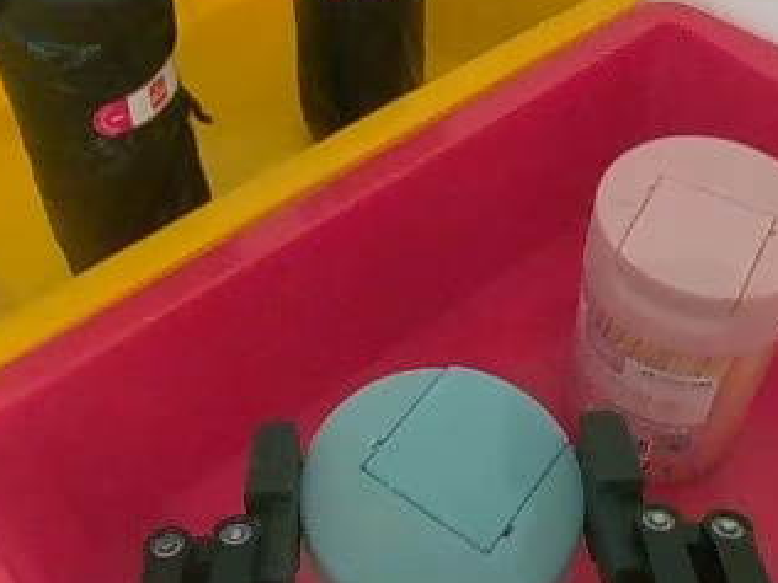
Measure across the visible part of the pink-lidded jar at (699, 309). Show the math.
True span: about 4.6 cm
Edge pixels: (585, 252), (777, 348)
Apparent span = sqrt((777 - 585)^2 + (348 - 252)^2) = 215 px
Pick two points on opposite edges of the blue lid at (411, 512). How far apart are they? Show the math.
True span: about 4.4 cm
Edge pixels: (305, 523), (581, 495)
Apparent span = sqrt((581 - 305)^2 + (523 - 495)^2) = 277 px
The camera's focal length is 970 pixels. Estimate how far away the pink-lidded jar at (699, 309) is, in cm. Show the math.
Distance = focal length * true span / apparent span = 970 * 4.6 / 215 = 20.8 cm
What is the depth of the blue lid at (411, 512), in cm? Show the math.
Distance = focal length * true span / apparent span = 970 * 4.4 / 277 = 15.4 cm
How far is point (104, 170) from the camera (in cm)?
24.6
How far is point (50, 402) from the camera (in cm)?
19.8
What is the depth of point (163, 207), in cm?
26.3
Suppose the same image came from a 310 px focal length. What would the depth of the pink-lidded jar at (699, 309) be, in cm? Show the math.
Distance = focal length * true span / apparent span = 310 * 4.6 / 215 = 6.6 cm
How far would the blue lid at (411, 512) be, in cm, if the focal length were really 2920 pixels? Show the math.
Distance = focal length * true span / apparent span = 2920 * 4.4 / 277 = 46.4 cm
